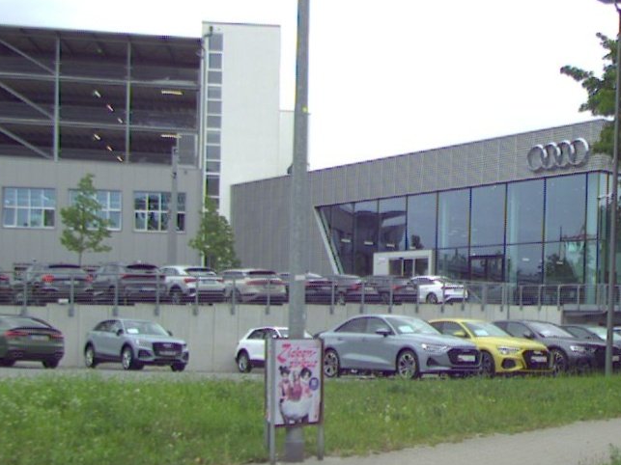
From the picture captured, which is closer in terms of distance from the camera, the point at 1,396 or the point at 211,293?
the point at 1,396

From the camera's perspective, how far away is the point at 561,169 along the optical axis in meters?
49.9

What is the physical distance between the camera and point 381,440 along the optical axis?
35.8 feet

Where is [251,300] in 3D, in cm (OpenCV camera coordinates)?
(-210, 242, 3499)

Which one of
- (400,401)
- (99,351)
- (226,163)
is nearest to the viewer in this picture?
(400,401)

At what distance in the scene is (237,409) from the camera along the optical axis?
11.5 metres

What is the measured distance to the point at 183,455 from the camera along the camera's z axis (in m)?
9.65

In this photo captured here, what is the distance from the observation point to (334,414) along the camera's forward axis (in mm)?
12197

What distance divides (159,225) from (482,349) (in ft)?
190

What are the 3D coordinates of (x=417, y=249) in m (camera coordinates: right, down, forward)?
(6.54, 1.00, 58.26)

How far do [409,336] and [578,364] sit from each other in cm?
480

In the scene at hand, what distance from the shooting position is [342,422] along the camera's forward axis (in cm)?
1176

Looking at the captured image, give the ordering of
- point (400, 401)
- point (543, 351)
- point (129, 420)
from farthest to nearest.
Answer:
1. point (543, 351)
2. point (400, 401)
3. point (129, 420)

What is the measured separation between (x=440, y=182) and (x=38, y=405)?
159ft

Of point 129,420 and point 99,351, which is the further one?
point 99,351

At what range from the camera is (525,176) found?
2038 inches

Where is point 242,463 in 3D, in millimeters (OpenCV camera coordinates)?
(-681, 2233, 9497)

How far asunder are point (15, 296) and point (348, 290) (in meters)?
14.3

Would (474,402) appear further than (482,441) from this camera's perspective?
Yes

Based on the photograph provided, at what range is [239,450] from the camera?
990 centimetres

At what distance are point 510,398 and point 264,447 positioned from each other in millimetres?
6499

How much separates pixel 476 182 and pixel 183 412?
45.3 metres

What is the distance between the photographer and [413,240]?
71.0 meters
